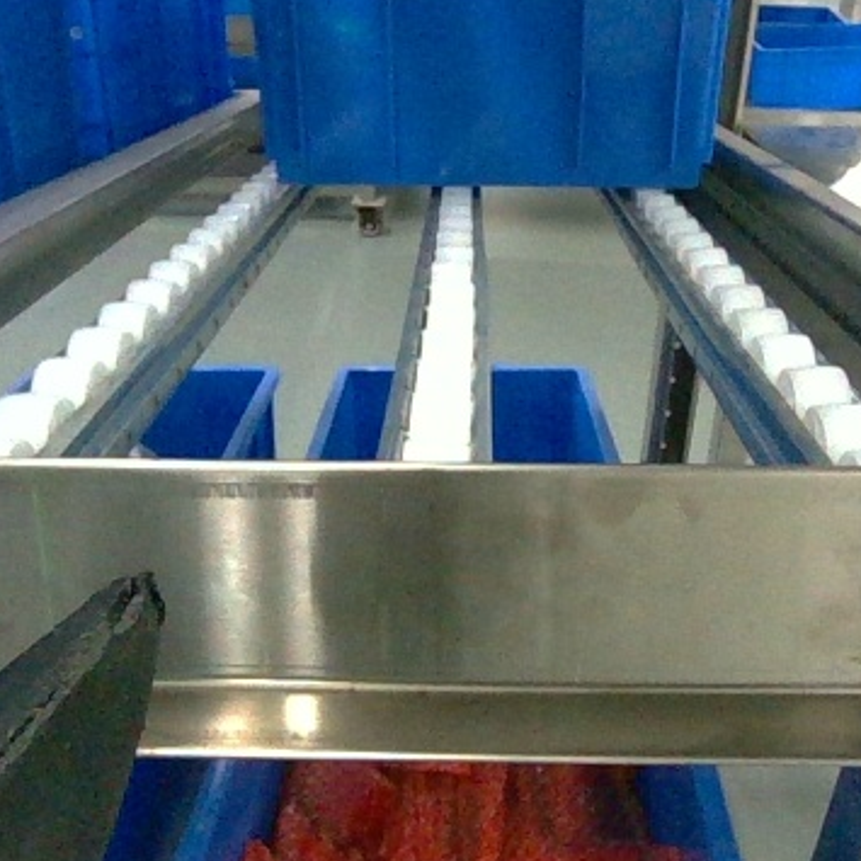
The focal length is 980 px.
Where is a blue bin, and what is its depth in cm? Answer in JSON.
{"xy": [423, 59], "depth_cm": 68.1}
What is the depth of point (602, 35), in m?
0.67
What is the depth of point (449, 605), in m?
0.26
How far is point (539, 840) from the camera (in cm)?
72.6
